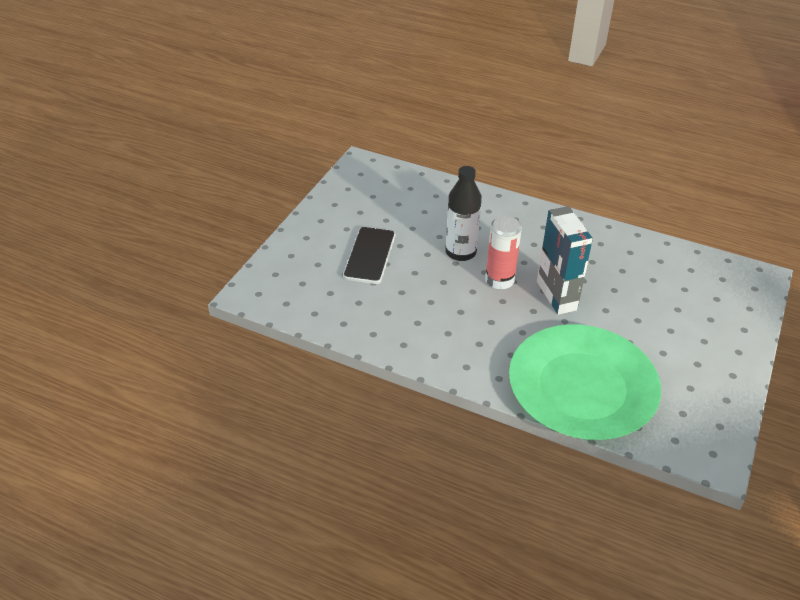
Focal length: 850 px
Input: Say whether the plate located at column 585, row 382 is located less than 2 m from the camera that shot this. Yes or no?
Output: yes
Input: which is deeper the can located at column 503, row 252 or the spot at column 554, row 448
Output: the spot at column 554, row 448
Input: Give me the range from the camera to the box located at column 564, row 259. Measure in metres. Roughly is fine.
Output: 1.4 m
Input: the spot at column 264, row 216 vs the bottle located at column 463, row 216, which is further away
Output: the spot at column 264, row 216
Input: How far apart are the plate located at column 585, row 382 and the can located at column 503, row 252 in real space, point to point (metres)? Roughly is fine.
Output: 0.3 m
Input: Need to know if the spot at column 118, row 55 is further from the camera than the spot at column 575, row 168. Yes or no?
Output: yes
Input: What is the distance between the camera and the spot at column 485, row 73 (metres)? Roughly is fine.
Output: 3.3 m
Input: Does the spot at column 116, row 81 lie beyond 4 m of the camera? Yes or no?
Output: no
